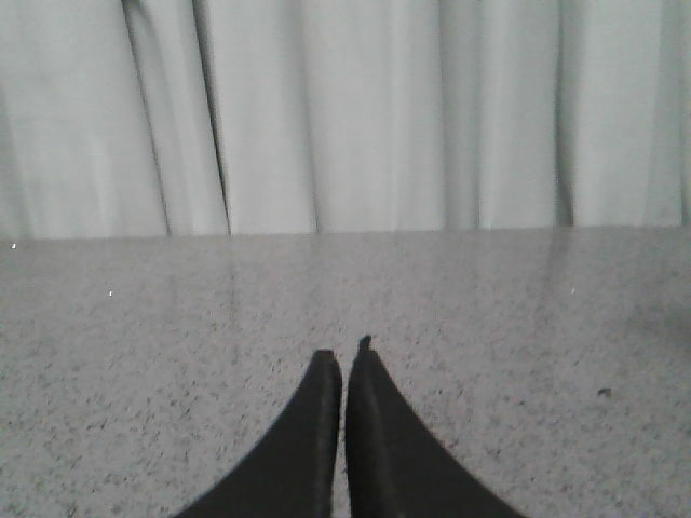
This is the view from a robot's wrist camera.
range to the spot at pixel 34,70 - 58cm
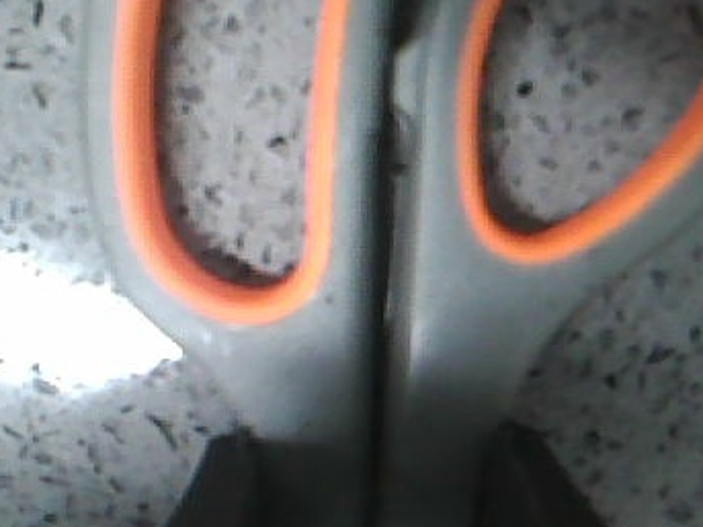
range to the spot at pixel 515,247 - 11cm
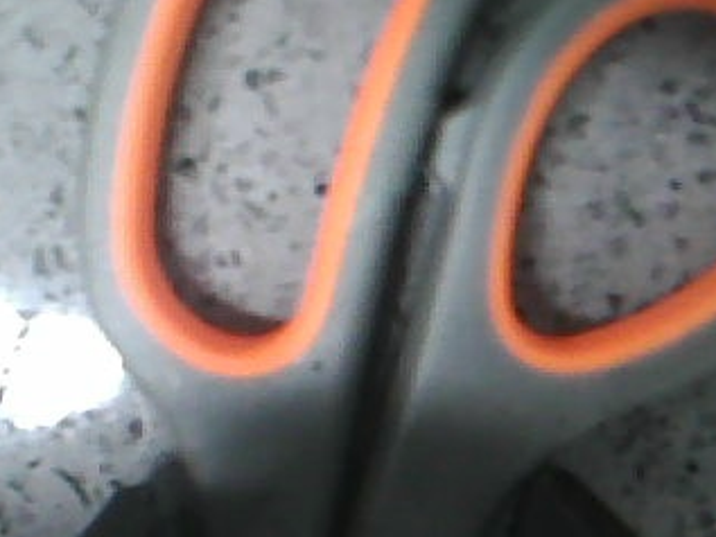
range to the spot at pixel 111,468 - 13cm
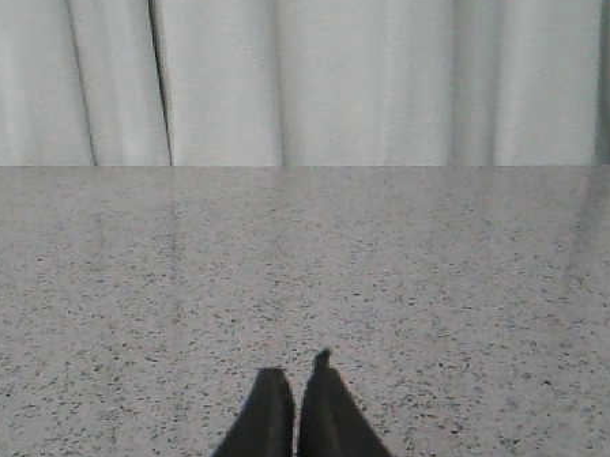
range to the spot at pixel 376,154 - 63cm
